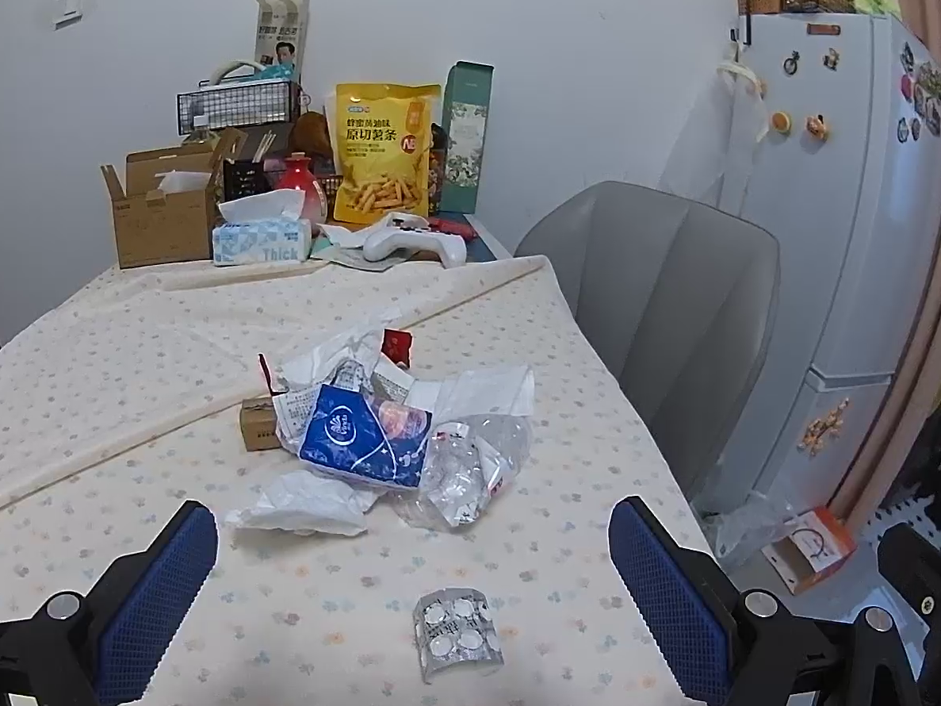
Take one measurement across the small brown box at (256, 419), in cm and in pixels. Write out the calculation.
Actual span: about 3.7 cm
Edges: (252, 400), (263, 451)
Apparent span = sqrt((263 - 252)^2 + (451 - 400)^2) = 52 px
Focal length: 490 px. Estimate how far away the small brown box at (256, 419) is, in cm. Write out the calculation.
Depth = focal length * actual span / apparent span = 490 * 3.7 / 52 = 34.9 cm
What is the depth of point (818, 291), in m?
0.816
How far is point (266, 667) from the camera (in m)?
0.199
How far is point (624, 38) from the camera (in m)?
0.948
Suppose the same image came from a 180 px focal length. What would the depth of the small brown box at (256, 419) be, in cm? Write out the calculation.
Depth = focal length * actual span / apparent span = 180 * 3.7 / 52 = 12.8 cm
